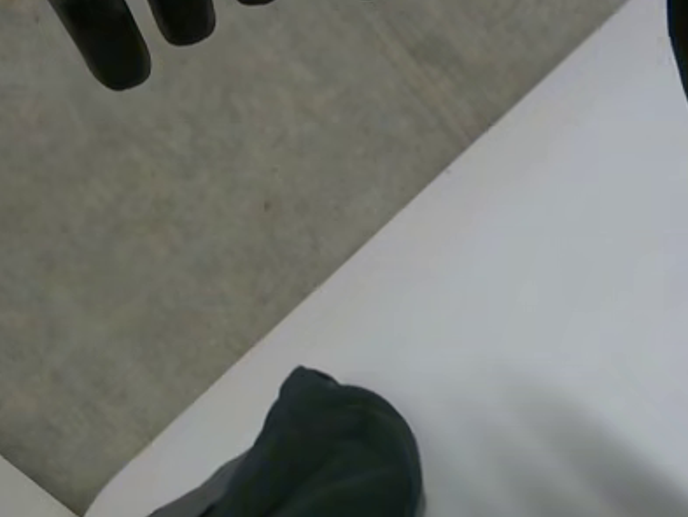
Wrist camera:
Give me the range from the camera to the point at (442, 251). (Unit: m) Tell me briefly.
Measured from the camera, the point at (442, 251) is 0.575 m away.
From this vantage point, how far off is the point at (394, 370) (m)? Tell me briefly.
The camera is separated from the point at (394, 370) by 0.477 m.
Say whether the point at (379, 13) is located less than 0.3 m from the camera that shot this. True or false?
False
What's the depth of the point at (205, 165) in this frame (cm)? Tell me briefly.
The point at (205, 165) appears at a camera distance of 69.6 cm.
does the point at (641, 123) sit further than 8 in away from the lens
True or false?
True
